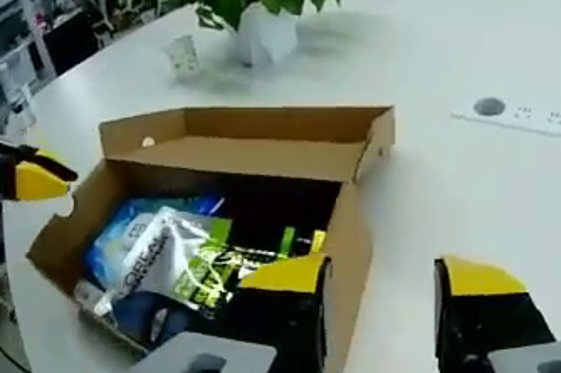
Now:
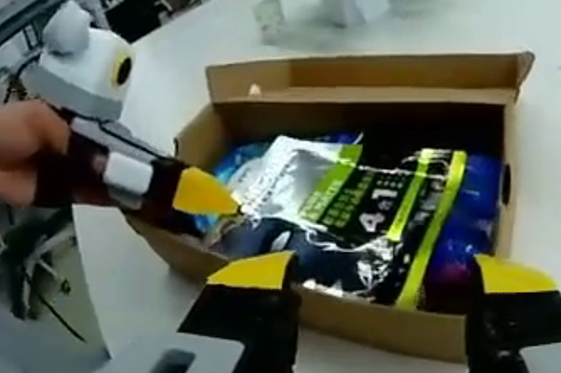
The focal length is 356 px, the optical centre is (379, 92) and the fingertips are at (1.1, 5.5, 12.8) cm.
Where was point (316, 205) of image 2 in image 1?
[188, 282]
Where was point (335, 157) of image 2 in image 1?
[202, 229]
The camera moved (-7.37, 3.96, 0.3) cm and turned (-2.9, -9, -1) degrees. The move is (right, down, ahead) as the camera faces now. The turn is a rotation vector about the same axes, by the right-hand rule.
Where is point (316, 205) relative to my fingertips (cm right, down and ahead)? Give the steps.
Same point in image 1: (188, 282)
Lens distortion: too large to triangulate
Estimated depth ≈ 21.5 cm
Right of the camera ≈ -4.0 cm
Down from the camera ≈ 7.2 cm
Offset = (right, down, depth) − fingertips = (-4.0, 7.2, 21.5) − (1.1, 5.5, 12.8) = (-5.1, 1.7, 8.7) cm
Between the fingers? no
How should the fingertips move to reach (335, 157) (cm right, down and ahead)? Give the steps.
Same point in image 1: (202, 229)
Lens distortion: too large to triangulate
Estimated depth ≈ 25.4 cm
Right of the camera = (x − centre x) × depth / focal length = (335 − 379) × 25.4 / 356 = -3.1 cm
Down from the camera = (y − centre y) × depth / focal length = (157 − 92) × 25.4 / 356 = 4.6 cm
Offset = (right, down, depth) − fingertips = (-3.1, 4.6, 25.4) − (1.1, 5.5, 12.8) = (-4.2, -0.9, 12.6) cm
Between the fingers? no
